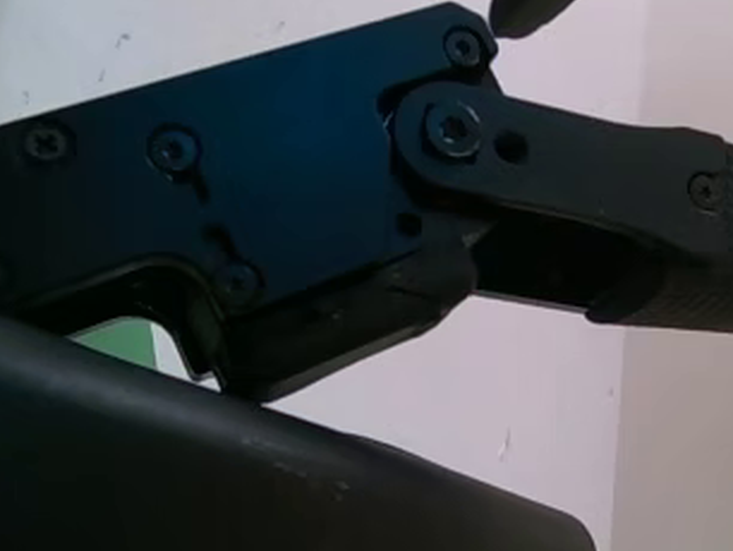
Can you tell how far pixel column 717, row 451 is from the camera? 74.5 cm
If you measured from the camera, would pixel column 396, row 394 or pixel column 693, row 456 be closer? pixel column 396, row 394
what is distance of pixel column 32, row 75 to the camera 25.4 cm
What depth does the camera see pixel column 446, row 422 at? 45.5 cm
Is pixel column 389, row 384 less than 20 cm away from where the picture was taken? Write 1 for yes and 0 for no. 0
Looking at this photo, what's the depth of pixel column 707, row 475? 74.3 cm
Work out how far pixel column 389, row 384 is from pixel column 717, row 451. 44.8 cm
